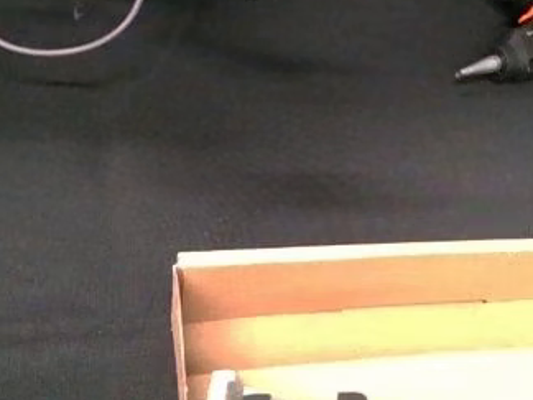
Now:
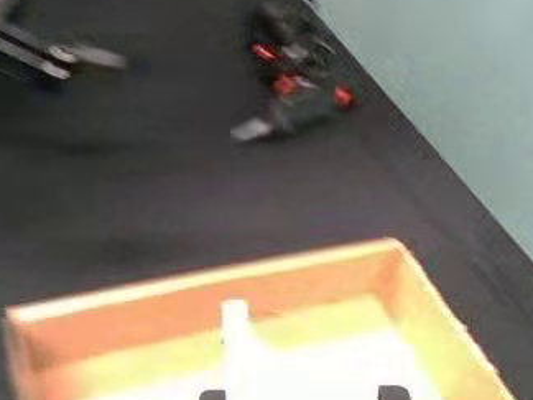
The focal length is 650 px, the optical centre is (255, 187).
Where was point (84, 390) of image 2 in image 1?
[241, 351]
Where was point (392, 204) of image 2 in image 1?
out of view
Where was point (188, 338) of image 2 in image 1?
[374, 312]
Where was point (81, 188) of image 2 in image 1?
[271, 112]
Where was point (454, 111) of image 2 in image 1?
out of view
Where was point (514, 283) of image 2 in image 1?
out of view
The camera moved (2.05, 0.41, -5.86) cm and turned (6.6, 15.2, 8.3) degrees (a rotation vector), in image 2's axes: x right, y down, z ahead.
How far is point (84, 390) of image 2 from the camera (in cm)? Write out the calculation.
Match in image 1: (241, 351)
Lens distortion: small
Corrected for the turn = (241, 351) rotated by (-6.6, -15.2, -8.3) degrees = (92, 455)
Disparity in y = 455 − 390 = 65 px
Pixels from centre = 455 − 187 = 268 px
Depth = (focal length × move down − pixels from centre × move ahead) ÷ disparity = (650 × 0.41 − 268 × (-5.86)) ÷ 65 = (266.5 − (-1570.48)) ÷ 65 = 1836.98 ÷ 65 = 28.3 cm
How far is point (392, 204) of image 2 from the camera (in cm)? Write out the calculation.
Match in image 1: out of view, so can't triangulate
Depth by eye ≈ 43.6 cm
